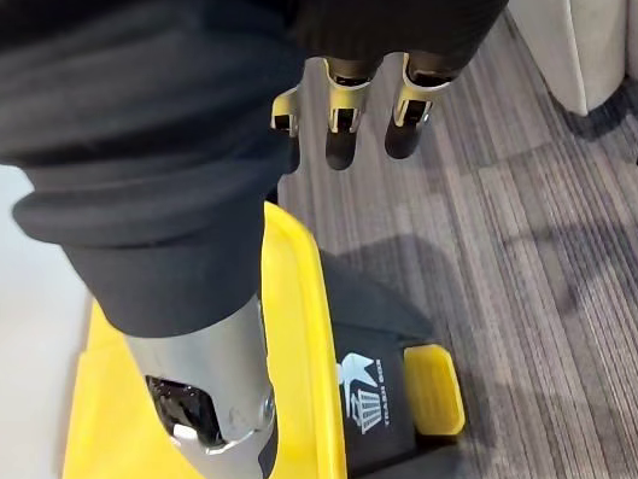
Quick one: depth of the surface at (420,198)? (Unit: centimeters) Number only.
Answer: 67.5
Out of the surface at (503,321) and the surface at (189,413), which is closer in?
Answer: surface at (189,413)
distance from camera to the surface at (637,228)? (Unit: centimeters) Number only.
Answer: 50.2
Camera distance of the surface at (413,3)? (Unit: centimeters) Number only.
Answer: 6.2
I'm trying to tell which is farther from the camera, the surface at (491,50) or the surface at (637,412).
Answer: surface at (491,50)
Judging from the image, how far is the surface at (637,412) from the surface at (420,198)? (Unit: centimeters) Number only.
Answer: 40.2
